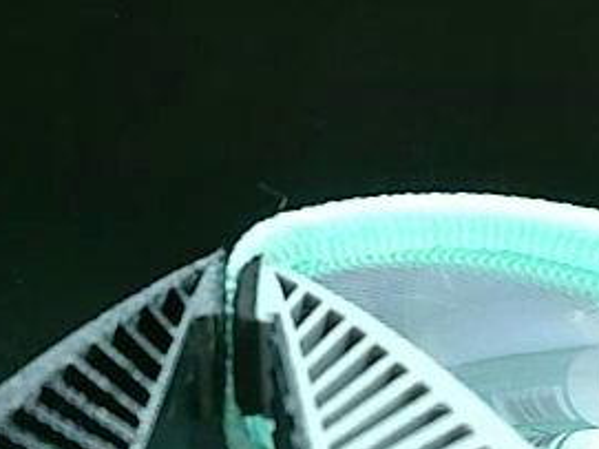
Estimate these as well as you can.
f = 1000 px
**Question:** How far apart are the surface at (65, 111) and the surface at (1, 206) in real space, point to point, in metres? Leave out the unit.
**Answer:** 0.043

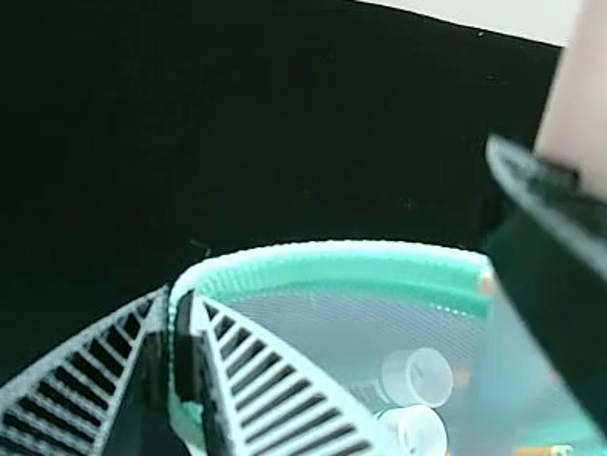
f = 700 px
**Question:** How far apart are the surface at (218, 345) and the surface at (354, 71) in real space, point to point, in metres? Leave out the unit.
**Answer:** 0.344

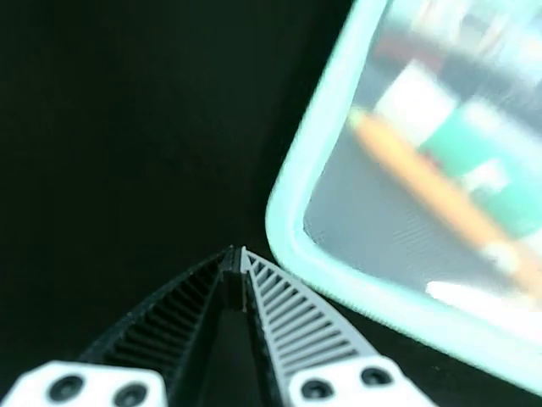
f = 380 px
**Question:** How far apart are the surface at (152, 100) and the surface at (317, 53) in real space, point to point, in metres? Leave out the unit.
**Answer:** 0.077

